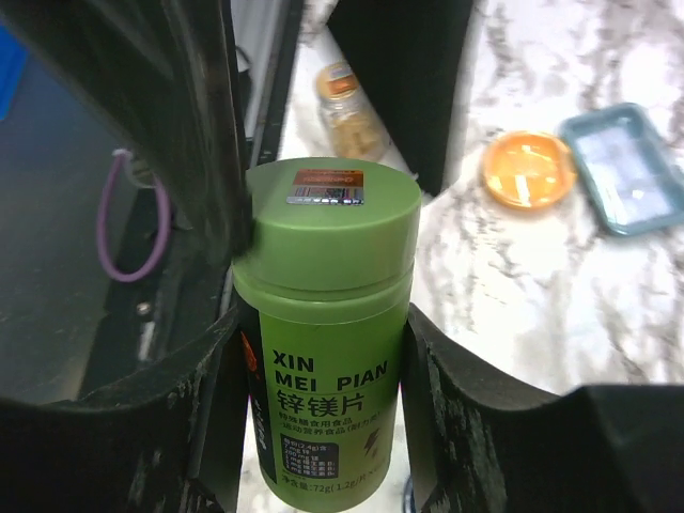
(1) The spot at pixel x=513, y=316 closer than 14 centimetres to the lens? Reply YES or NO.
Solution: NO
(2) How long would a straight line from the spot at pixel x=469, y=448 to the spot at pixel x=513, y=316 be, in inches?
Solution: 11.4
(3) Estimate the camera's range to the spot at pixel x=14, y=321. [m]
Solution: 0.434
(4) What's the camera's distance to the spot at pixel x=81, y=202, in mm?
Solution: 473
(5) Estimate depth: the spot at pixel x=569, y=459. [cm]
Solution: 4.3
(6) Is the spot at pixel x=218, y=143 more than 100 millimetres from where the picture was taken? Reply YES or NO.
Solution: NO
